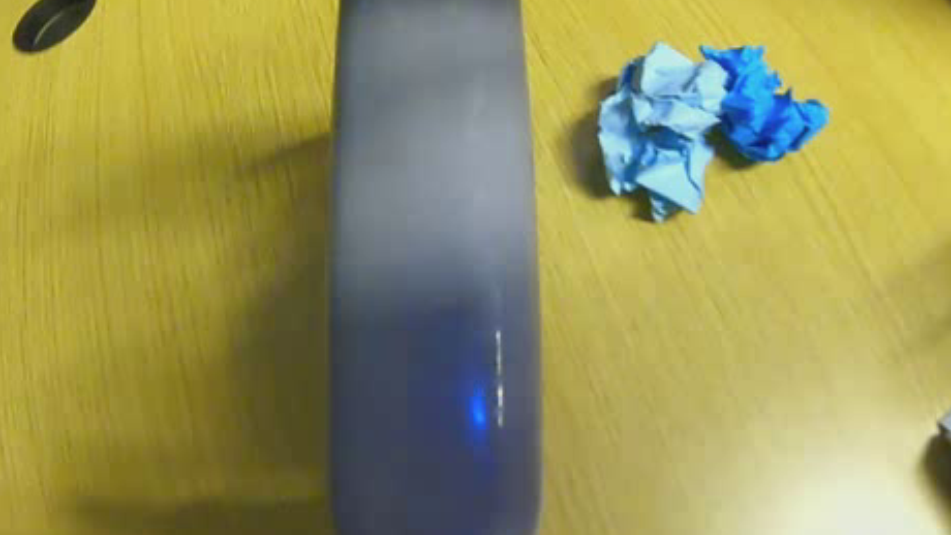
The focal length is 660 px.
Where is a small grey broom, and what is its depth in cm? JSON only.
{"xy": [433, 290], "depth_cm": 10.4}
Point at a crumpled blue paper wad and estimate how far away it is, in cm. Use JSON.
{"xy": [699, 120], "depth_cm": 19.0}
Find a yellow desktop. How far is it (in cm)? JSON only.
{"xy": [110, 331], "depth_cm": 20.5}
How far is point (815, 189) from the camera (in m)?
0.201
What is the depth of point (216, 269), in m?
0.210
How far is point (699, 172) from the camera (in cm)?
20.1
